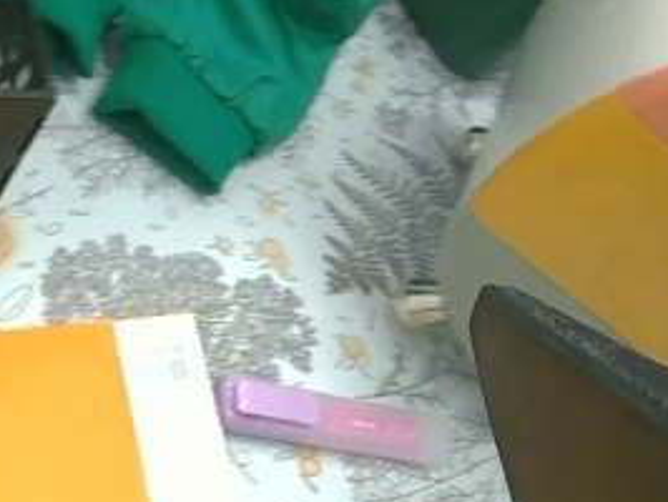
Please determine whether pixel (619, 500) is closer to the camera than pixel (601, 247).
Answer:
yes
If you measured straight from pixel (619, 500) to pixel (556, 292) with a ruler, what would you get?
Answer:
32.6 centimeters
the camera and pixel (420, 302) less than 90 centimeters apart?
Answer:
yes
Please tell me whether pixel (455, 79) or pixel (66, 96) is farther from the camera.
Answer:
pixel (455, 79)
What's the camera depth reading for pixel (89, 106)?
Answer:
44.9 centimeters
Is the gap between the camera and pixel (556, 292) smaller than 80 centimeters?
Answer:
yes
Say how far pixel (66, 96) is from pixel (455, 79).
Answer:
26.2 centimeters
